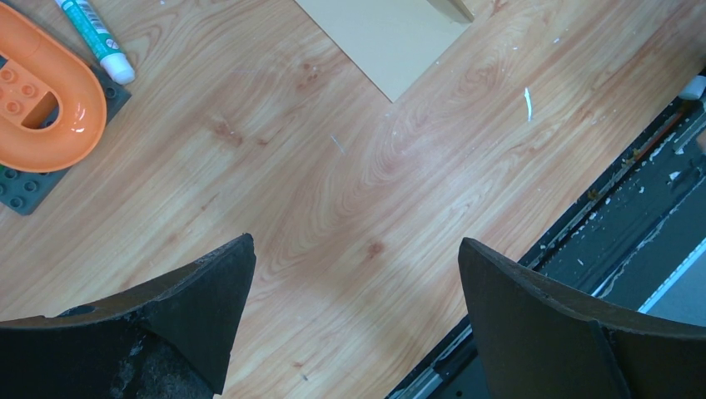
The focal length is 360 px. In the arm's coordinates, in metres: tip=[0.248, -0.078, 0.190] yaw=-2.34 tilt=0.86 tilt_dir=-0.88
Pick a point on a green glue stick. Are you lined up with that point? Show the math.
Green glue stick: at (109, 56)
Going straight down, the gripper lands at: (330, 214)
Offset right in the picture ≈ -0.175 m
Offset up in the picture ≈ 0.124 m
Picture right, in the arm's axes = (cos(yaw), sin(yaw)) = (cos(-2.34), sin(-2.34)) = (-0.696, -0.718)
Picture up, in the arm's axes = (-sin(yaw), cos(yaw)) = (0.718, -0.696)
Move = offset right × picture right + offset up × picture up = -0.175 × (-0.696, -0.718) + 0.124 × (0.718, -0.696) = (0.211, 0.039) m
Goal = tip + move = (0.248, -0.078) + (0.211, 0.039) = (0.459, -0.039) m
Distance to move = √(0.211² + 0.039²) = 0.215 m
Lined up (within 0.02 m)? 0.215 ≥ 0.02, so no
